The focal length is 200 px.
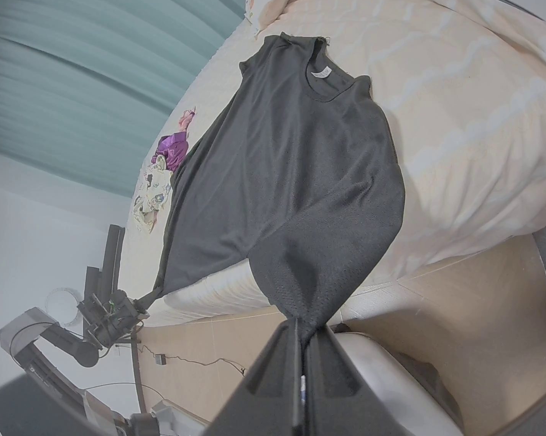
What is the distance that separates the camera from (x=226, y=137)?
41.6 cm

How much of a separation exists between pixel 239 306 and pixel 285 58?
0.52 m

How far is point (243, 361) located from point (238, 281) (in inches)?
30.65

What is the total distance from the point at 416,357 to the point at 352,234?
52.0 centimetres

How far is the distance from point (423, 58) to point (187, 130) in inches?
31.87

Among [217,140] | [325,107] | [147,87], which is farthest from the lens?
[147,87]

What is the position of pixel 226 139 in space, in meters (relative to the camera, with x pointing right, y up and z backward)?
(-0.105, 0.169, -0.416)

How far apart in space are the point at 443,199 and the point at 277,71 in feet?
1.19

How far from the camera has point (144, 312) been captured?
410 mm

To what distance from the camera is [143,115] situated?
1.62m

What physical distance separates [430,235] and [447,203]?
47 mm

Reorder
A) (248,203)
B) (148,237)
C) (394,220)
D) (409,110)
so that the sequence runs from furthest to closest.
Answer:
(148,237) > (248,203) > (409,110) > (394,220)

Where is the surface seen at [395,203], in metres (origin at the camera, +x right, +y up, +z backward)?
(0.093, 0.011, -0.133)

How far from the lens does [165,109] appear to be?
163.1 cm

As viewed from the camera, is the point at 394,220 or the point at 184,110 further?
the point at 184,110

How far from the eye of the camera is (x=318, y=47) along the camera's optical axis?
0.27 meters

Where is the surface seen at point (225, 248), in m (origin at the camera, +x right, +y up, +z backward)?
(-0.076, -0.048, -0.315)

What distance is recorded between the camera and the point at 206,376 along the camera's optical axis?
98.0 centimetres

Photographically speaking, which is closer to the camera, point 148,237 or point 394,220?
point 394,220

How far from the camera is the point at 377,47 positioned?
188 millimetres

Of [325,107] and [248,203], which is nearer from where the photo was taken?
[325,107]

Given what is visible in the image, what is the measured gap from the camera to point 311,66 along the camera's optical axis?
0.902ft

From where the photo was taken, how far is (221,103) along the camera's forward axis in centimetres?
53.5
